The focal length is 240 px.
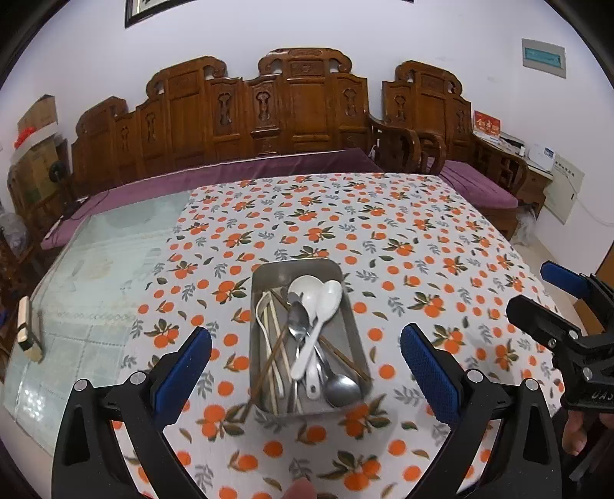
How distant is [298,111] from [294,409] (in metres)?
1.33

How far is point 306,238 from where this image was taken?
46.1 centimetres

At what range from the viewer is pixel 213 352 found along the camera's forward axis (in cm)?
28.5

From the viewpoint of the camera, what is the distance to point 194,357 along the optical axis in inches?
3.64

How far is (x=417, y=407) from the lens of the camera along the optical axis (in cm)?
22.2

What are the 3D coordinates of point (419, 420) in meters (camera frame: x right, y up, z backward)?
(0.134, -0.189, -0.209)

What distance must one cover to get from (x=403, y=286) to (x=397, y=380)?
0.16 metres

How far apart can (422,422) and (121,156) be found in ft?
5.92

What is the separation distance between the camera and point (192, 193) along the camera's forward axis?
63.8 cm

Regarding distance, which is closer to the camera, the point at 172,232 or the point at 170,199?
the point at 172,232

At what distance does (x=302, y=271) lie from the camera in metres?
0.35

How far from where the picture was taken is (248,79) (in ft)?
3.31

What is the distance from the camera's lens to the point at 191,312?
333mm

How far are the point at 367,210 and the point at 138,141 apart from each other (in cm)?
143.3

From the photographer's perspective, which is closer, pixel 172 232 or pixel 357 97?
pixel 172 232

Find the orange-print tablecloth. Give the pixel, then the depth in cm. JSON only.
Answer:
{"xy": [403, 246], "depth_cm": 44.0}

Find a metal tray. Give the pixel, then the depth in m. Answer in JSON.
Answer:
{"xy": [347, 319], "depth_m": 0.313}

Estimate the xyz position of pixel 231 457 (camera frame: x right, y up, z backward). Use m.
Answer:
(-0.083, -0.217, -0.183)

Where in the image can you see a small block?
(27, 330)

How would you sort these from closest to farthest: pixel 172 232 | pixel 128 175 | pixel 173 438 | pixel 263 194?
pixel 173 438
pixel 172 232
pixel 263 194
pixel 128 175
